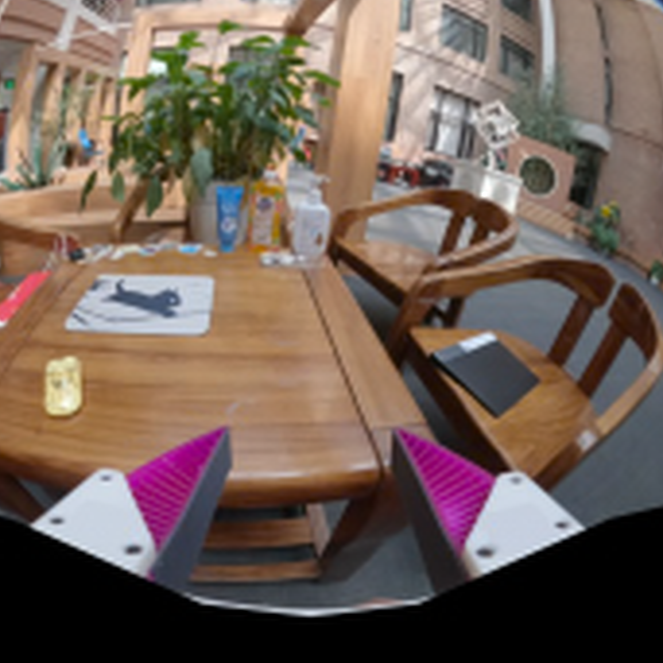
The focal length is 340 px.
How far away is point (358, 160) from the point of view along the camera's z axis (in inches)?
68.38

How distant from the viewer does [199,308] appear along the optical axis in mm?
551

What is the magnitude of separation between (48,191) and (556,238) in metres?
7.972

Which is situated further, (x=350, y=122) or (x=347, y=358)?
(x=350, y=122)

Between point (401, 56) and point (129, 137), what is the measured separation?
25.232 feet

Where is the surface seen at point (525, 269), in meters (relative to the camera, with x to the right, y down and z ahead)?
(0.627, -0.188, 0.950)

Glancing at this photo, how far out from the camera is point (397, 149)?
22.465ft

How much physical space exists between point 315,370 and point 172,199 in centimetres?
178.6

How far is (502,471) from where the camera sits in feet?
1.910

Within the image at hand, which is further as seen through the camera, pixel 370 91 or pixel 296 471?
pixel 370 91

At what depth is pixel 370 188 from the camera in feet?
6.036

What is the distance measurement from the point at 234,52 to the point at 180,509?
7372 mm

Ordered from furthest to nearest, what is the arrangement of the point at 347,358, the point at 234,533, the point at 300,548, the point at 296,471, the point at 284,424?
the point at 300,548, the point at 234,533, the point at 347,358, the point at 284,424, the point at 296,471

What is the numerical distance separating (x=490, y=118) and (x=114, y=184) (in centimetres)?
619.0

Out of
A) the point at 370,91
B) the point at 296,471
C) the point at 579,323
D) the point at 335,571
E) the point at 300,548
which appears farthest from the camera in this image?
the point at 370,91

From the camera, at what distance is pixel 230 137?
1086 millimetres

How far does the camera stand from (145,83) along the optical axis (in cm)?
84.0

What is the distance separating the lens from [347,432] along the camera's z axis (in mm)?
388

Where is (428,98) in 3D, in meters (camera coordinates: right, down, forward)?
(2.434, -5.490, 6.470)

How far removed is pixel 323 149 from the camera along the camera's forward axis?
1.769m

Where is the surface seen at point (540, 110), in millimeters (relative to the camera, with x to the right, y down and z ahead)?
(5498, -5441, 5903)

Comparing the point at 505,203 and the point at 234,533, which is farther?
the point at 505,203

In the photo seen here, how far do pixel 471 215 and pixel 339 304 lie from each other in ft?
3.813
